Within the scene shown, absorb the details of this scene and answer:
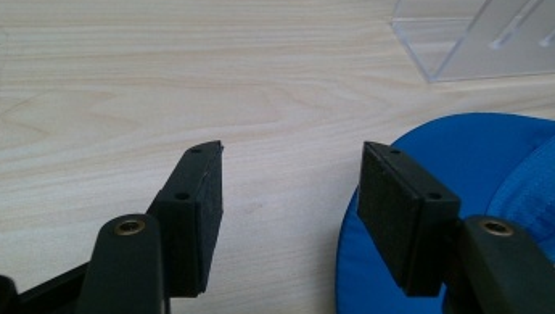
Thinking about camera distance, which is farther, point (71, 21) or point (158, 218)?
point (71, 21)

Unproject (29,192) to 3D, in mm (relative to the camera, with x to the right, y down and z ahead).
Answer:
(-107, 15, 147)

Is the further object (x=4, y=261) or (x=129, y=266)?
(x=4, y=261)

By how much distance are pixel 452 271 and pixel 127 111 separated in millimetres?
162

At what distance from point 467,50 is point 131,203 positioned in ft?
0.68

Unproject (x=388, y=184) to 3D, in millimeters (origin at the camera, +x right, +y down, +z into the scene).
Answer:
(30, 7, 94)

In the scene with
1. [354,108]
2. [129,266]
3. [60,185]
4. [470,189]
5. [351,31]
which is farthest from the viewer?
[351,31]

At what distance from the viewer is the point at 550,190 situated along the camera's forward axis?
172 millimetres

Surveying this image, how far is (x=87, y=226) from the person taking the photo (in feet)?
0.47

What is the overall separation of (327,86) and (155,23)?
115mm

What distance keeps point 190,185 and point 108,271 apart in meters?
0.03

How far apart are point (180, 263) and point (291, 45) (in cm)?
18.1

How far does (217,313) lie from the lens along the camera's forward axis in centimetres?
13.3

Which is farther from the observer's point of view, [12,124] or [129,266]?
[12,124]

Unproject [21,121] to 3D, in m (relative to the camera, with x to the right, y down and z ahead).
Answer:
(-0.124, -0.017, 0.166)

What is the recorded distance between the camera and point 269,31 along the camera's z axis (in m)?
0.23

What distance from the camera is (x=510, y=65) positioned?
0.773 feet

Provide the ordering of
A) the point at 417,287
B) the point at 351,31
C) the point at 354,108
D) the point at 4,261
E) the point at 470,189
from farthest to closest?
the point at 351,31 → the point at 354,108 → the point at 470,189 → the point at 4,261 → the point at 417,287

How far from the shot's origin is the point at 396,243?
0.09 meters

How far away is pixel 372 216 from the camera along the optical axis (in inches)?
4.17

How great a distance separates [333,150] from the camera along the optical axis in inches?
7.39

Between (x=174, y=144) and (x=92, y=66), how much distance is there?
7.0cm

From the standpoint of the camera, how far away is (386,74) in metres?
0.23
